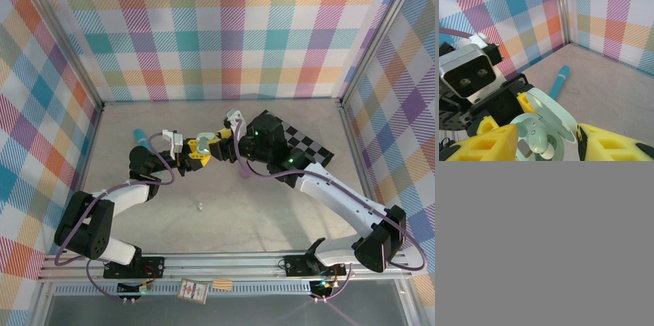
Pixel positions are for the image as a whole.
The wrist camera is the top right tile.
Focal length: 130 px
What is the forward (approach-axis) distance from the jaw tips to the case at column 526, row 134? 2 centimeters.
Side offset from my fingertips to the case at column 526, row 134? Left by 2 centimeters.
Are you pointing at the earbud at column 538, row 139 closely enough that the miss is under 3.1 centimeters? Yes.
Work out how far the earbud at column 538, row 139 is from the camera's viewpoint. 11 centimeters.
